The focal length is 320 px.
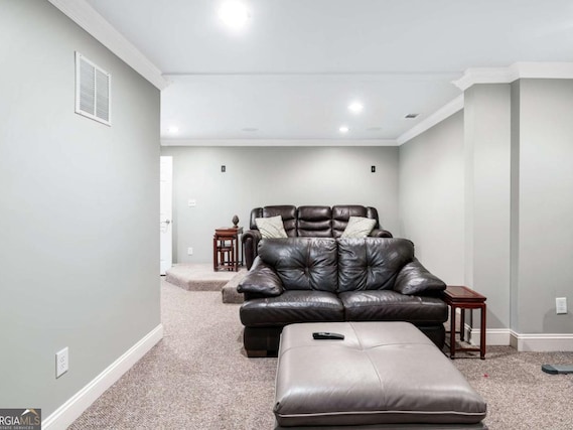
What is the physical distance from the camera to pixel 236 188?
20.1 feet

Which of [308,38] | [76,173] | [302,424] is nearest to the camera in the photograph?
[302,424]

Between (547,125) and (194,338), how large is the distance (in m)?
3.68

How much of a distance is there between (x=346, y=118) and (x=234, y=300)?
2.92m

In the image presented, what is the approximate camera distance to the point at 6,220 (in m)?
1.50

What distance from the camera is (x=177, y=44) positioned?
2453mm

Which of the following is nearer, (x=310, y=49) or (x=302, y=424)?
(x=302, y=424)

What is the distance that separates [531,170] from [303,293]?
2.23 m

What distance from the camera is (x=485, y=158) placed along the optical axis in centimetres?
280

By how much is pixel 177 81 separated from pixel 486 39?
2.65 m

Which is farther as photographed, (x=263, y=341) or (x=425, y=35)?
(x=263, y=341)

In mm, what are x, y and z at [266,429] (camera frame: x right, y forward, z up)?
(-109, 1765, -1178)

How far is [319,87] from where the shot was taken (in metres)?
3.26

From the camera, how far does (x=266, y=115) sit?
14.3 feet

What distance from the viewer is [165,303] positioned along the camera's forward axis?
4187mm

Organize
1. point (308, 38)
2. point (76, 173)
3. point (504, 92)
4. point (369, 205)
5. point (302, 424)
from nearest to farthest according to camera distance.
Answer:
point (302, 424), point (76, 173), point (308, 38), point (504, 92), point (369, 205)

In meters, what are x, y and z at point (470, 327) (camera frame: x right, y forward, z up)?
(1.65, 2.80, -1.01)

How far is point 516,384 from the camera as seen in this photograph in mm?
2168

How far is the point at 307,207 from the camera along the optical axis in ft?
19.2

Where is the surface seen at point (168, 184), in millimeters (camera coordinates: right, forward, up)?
(-2115, 5860, 544)

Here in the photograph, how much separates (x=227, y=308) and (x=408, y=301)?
226 centimetres

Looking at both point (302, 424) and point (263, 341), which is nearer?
point (302, 424)

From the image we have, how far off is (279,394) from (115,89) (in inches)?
89.6
